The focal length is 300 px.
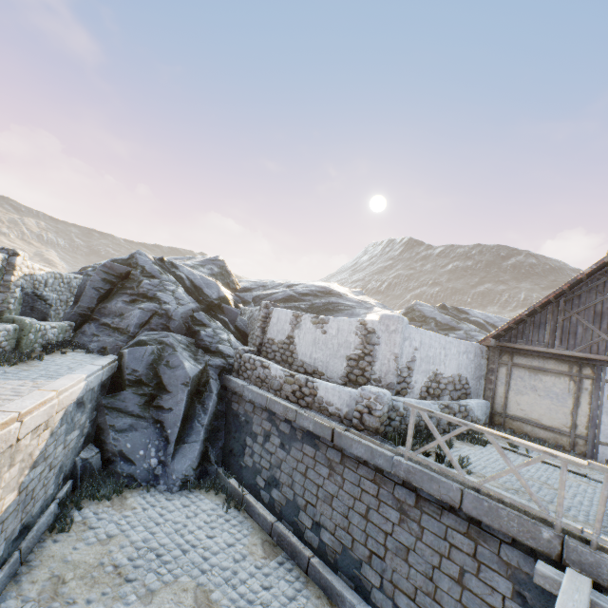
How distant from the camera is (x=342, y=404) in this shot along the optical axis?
27.1ft

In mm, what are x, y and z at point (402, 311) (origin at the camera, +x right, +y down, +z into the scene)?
(10471, 759, 32375)

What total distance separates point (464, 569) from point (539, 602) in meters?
1.06

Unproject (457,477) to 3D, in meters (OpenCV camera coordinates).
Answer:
(2.90, 3.27, 5.74)

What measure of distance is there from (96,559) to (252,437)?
15.3ft

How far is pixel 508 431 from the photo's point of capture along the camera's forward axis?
32.3 ft

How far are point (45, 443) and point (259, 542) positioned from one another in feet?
18.5

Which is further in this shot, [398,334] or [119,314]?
[119,314]

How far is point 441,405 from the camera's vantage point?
9.12 m

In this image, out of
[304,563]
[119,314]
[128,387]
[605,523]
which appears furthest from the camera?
[119,314]

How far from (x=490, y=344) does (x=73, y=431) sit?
42.1 feet

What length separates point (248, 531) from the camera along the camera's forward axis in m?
8.27

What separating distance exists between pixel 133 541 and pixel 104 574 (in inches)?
39.1

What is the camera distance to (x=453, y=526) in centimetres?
570

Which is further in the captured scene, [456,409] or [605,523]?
[456,409]

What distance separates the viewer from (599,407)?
879 centimetres

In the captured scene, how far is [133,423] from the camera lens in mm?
9984

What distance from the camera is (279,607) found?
6.21 m

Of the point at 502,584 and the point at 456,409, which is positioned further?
the point at 456,409

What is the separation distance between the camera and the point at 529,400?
32.8 ft

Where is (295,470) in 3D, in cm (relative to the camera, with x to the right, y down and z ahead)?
(-23, 468, 853)

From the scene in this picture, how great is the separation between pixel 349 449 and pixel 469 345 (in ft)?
20.4

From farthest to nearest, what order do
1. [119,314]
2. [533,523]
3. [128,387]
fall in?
[119,314] → [128,387] → [533,523]
